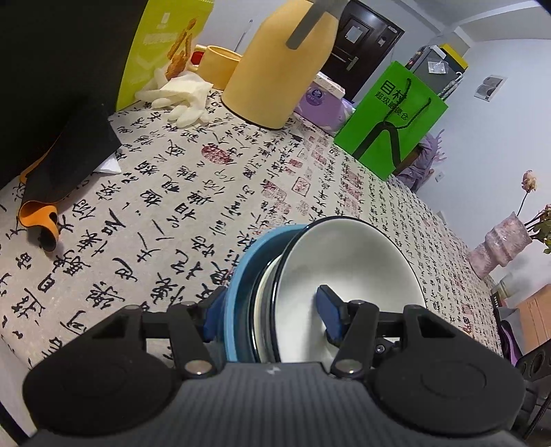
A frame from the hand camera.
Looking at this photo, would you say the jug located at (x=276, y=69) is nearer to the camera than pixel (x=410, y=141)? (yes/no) Yes.
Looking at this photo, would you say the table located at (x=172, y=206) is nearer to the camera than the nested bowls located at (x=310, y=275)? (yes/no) No.
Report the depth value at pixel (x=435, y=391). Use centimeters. About 4.4 centimeters.
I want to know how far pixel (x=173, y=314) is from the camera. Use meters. About 0.090 meters.
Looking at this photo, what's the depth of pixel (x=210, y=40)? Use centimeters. About 227.8 centimeters.
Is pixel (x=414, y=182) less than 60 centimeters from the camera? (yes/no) No.
